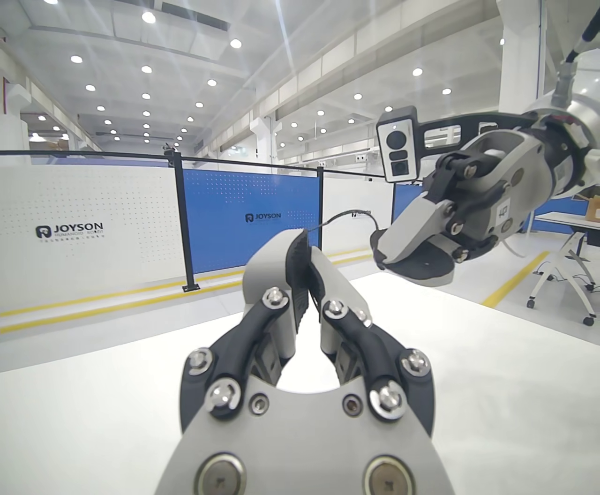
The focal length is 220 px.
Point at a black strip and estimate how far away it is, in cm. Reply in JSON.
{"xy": [176, 160], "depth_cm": 165.0}
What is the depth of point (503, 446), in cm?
22.2
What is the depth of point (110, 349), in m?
0.374
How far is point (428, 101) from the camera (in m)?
4.532
